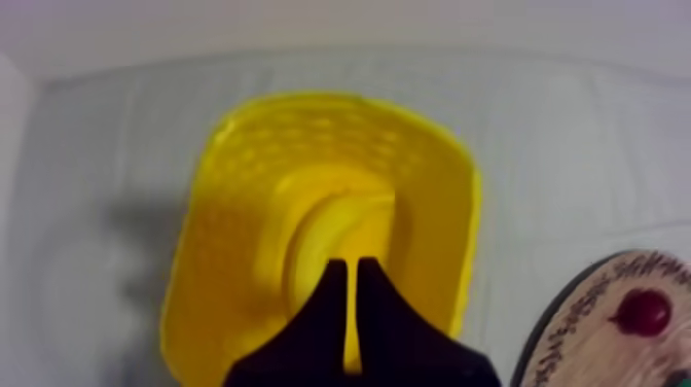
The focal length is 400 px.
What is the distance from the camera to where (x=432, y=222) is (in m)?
0.32

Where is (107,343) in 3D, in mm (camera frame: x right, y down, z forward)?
(-235, 145, 323)

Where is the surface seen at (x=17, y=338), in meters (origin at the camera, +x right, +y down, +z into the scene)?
(-0.370, 0.160, 0.315)

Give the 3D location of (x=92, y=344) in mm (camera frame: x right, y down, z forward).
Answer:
(-255, 149, 322)

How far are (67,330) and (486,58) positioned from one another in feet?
1.80

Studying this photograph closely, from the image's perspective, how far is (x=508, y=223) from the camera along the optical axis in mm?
367

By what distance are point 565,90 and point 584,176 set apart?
4.23 inches

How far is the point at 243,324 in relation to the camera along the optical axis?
0.31 m

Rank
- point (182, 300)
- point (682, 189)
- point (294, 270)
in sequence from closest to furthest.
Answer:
point (182, 300) → point (294, 270) → point (682, 189)

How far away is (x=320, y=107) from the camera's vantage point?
0.889 feet

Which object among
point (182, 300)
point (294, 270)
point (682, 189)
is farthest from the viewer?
point (682, 189)

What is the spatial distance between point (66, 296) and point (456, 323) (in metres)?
0.38

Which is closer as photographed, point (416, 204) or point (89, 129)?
point (416, 204)

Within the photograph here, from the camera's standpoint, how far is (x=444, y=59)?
0.41 meters

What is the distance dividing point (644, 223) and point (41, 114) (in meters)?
0.74

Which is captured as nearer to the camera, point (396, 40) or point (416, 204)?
point (416, 204)

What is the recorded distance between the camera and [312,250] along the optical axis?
1.135 ft

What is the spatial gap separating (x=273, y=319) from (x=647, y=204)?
0.44 metres

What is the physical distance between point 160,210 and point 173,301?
15.6 cm

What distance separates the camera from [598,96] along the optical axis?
408 mm

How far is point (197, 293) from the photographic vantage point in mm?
262

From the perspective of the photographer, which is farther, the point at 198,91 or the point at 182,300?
the point at 198,91

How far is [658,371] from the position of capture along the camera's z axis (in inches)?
12.53
